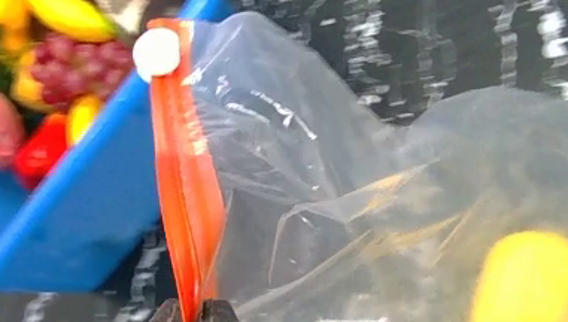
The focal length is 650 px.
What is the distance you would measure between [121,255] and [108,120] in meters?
0.161

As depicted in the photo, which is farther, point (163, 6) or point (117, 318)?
point (117, 318)

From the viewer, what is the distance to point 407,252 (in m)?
0.361

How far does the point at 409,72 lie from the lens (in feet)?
1.415

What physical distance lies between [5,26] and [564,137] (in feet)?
1.450

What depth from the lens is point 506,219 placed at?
35.7 centimetres

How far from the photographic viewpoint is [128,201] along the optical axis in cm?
45.5

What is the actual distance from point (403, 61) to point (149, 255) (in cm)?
23.7

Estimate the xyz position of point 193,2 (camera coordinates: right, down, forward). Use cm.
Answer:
(-5.2, -8.8, 37.1)

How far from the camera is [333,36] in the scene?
1.555 feet

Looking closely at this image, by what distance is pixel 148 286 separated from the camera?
0.491 meters

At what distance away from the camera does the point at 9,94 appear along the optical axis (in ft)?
1.893

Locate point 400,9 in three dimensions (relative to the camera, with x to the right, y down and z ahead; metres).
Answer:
(0.076, -0.099, 0.451)

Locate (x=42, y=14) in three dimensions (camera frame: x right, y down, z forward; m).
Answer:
(-0.203, -0.123, 0.543)

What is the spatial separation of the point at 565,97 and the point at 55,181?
0.969 ft

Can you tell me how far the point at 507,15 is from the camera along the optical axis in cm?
40.8

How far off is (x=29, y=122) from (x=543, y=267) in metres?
0.451

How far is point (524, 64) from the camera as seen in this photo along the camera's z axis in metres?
0.392

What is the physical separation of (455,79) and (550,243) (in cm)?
12.5
